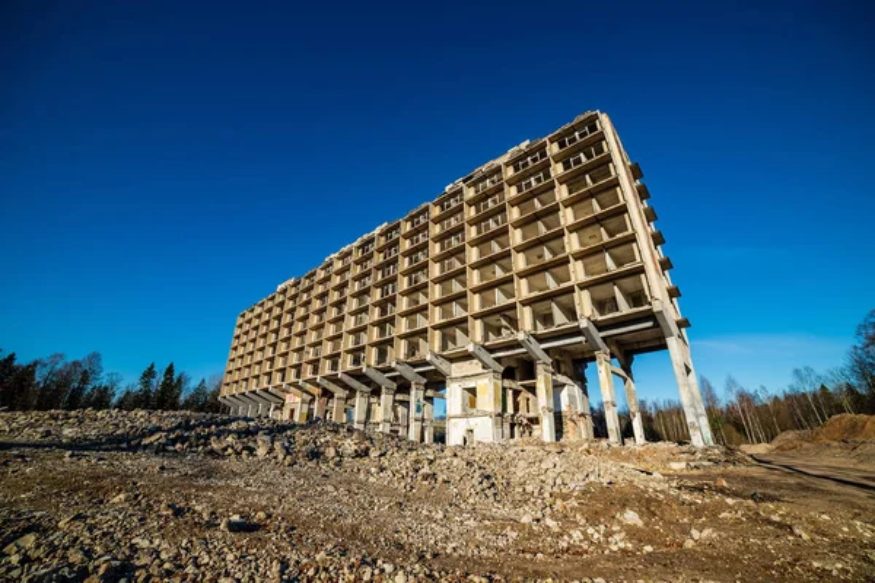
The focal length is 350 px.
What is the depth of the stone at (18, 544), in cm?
395.5
